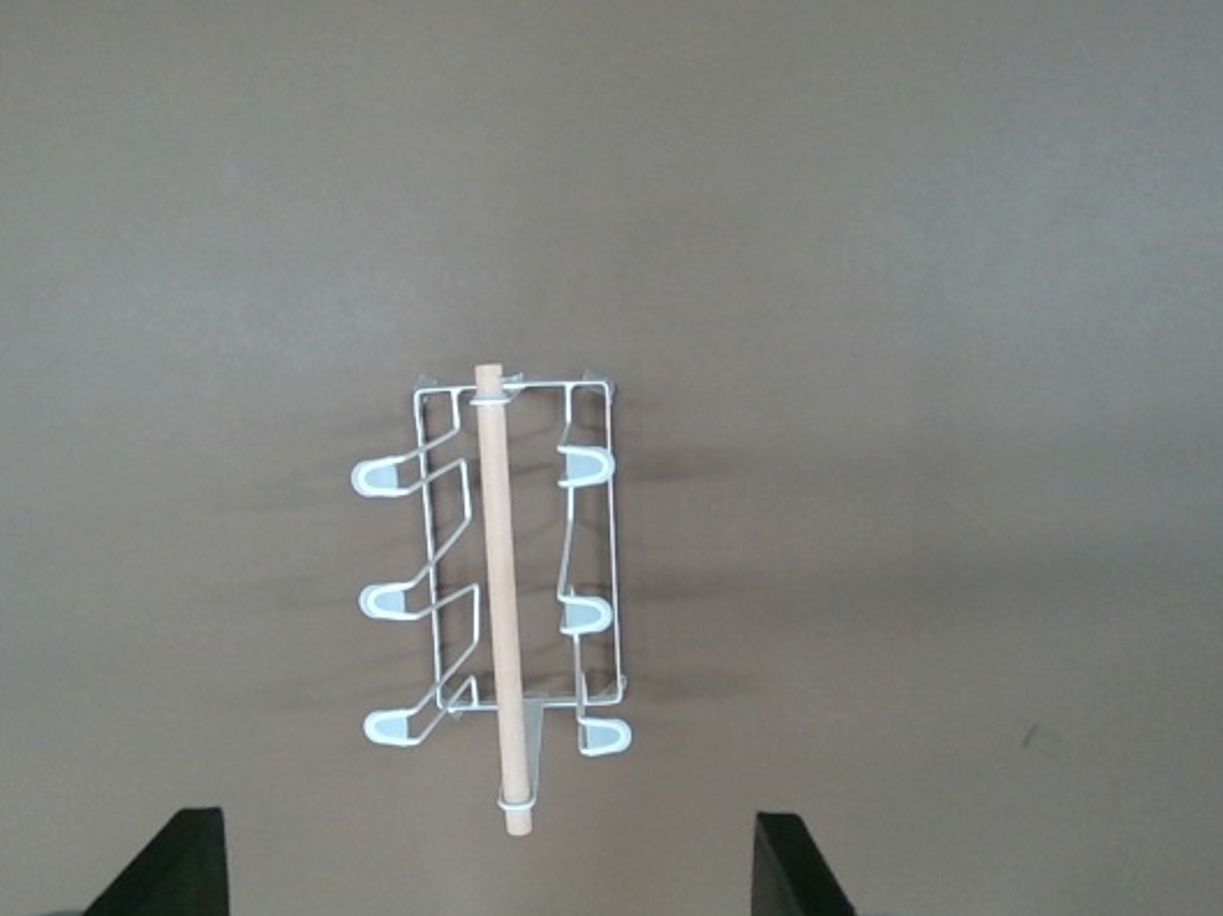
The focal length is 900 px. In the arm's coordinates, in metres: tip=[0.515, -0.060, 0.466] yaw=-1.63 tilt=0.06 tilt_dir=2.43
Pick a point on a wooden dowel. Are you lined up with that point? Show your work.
Wooden dowel: at (488, 373)
Going straight down, the gripper lands at: (557, 524)
Gap right in the picture ≈ -0.027 m
Gap up in the picture ≈ 0.099 m
Picture right, in the arm's axes = (cos(yaw), sin(yaw)) = (cos(-1.63), sin(-1.63)) = (-0.059, -0.998)
Picture up, in the arm's axes = (-sin(yaw), cos(yaw)) = (0.998, -0.059)
Move = gap right × picture right + gap up × picture up = -0.027 × (-0.059, -0.998) + 0.099 × (0.998, -0.059) = (0.100, 0.021) m
New position = tip + move = (0.515, -0.060) + (0.100, 0.021) = (0.615, -0.039) m
Distance to move = √(0.100² + 0.021²) = 0.102 m
Lined up (within 0.02 m)? 0.102 ≥ 0.02, so no
